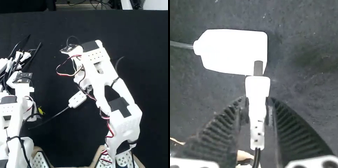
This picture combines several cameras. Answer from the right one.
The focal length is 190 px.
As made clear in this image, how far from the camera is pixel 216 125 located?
0.340ft

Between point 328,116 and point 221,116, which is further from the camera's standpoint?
point 328,116

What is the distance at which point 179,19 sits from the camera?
0.153 metres

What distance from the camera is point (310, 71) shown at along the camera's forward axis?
0.526 ft

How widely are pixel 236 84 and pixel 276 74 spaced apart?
4.1 cm

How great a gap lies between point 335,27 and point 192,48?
0.116 meters

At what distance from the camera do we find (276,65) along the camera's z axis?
16.3cm

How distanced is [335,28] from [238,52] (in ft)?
0.232

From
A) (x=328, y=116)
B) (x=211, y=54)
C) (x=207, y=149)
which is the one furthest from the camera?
(x=328, y=116)

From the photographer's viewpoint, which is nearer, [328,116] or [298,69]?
[298,69]

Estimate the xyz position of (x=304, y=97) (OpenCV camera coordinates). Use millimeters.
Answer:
(48, 12, 180)

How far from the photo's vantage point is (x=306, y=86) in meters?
0.171

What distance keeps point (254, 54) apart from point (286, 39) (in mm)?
33

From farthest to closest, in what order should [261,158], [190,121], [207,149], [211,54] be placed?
[261,158] > [190,121] > [211,54] > [207,149]

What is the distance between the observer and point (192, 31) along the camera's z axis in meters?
0.157

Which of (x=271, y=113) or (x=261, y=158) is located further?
(x=261, y=158)

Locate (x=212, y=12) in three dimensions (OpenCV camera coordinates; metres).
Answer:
(-0.031, -0.053, 0.144)

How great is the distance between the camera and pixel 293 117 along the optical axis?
0.108m

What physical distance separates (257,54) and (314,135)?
0.208 feet

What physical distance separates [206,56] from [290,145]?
0.085 metres

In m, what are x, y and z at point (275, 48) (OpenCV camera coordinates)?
(0.017, -0.028, 0.153)

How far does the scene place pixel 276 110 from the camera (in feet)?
0.382

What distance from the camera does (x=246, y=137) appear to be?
239 millimetres
